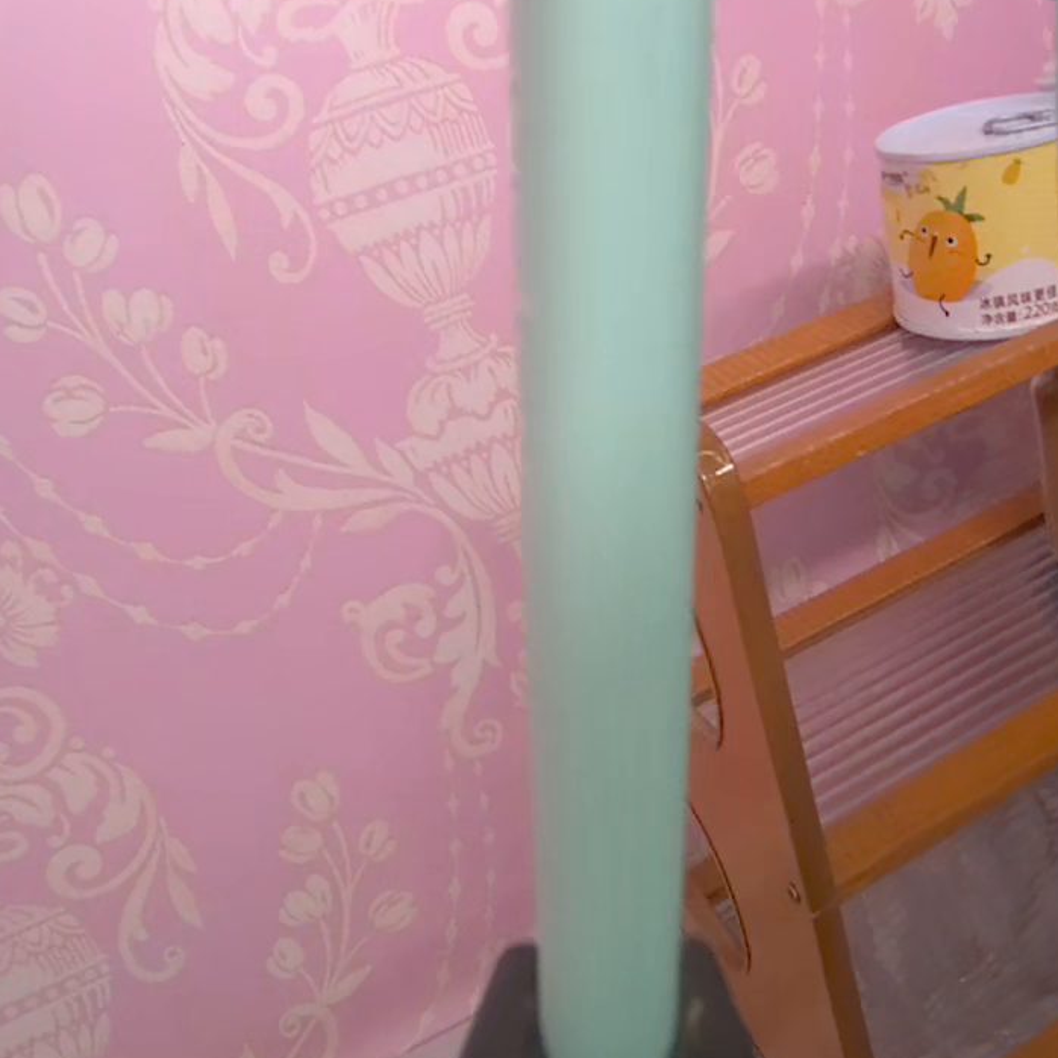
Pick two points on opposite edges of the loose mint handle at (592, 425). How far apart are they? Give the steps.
Real span ≈ 1.0 cm
Opposite edges: (523, 425), (695, 426)
Span in pixels = √((695 - 523)² + (426 - 425)²) = 172 px
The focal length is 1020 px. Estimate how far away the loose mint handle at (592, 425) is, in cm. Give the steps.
Distance = focal length × real span / span in pixels = 1020 × 1.0 / 172 = 5.9 cm
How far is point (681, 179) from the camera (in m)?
0.06
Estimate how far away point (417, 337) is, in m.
0.46
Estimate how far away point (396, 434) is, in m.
0.47
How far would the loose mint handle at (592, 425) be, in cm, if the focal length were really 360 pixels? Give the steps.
Distance = focal length × real span / span in pixels = 360 × 1.0 / 172 = 2.1 cm
